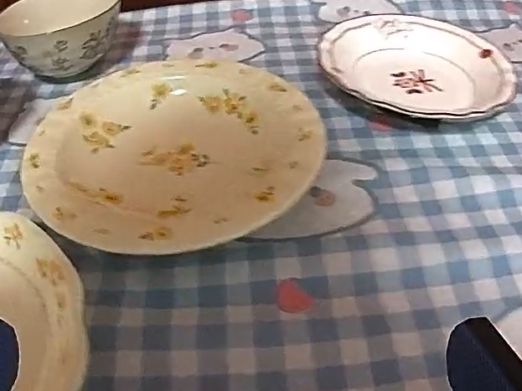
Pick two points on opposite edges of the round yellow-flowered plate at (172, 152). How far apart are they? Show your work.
True size ≈ 20.6 cm
Opposite edges: (19, 174), (326, 139)
Apparent size = sqrt((326 - 19)^2 + (174 - 139)^2) = 309 px
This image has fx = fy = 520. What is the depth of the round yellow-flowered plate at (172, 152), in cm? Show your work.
Depth = focal length * true size / apparent size = 520 * 20.6 / 309 = 34.7 cm
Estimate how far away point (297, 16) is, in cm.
56.5
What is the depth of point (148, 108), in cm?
40.6
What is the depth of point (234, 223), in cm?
28.3
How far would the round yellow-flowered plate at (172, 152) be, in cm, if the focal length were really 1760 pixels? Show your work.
Depth = focal length * true size / apparent size = 1760 * 20.6 / 309 = 117.3 cm
